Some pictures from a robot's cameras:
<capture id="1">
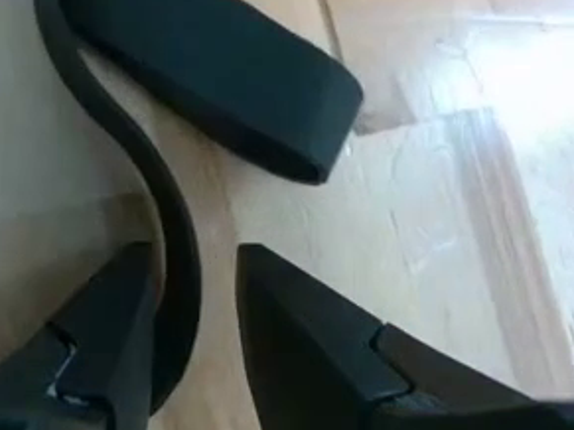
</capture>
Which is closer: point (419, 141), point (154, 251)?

Point (154, 251).

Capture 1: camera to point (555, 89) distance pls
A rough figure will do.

17 cm.

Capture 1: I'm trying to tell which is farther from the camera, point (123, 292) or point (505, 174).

Point (505, 174).

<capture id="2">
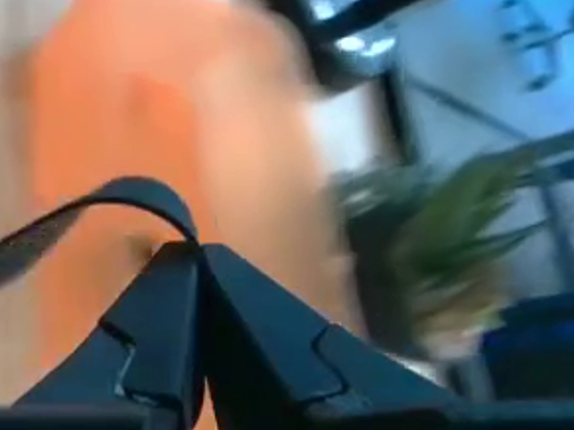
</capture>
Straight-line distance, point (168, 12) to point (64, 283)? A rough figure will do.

13 cm.

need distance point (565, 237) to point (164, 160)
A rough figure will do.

302 cm.

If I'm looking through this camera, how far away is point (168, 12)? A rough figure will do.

28 cm.

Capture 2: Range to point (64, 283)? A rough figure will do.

25 cm.

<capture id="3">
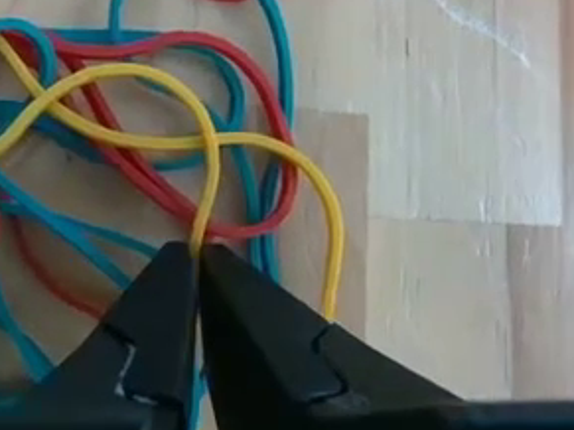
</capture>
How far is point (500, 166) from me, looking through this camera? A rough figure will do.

14 cm.

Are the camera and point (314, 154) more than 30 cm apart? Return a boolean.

False

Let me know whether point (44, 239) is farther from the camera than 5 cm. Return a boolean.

True

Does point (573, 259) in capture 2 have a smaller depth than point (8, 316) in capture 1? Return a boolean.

False

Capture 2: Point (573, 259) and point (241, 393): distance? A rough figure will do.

320 cm.

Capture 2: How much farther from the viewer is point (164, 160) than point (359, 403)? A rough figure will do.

26 cm.

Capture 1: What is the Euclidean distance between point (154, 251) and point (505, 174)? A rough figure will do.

9 cm.

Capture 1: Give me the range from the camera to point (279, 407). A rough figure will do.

9 cm.

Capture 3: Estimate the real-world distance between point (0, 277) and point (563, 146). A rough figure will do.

12 cm.

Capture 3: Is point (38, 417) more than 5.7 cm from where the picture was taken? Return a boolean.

False

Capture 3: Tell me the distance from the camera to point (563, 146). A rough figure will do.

15 cm.

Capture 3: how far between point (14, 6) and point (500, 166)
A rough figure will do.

10 cm.

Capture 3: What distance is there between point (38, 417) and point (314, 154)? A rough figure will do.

10 cm.

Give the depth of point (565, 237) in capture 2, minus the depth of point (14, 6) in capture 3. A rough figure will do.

297 cm.

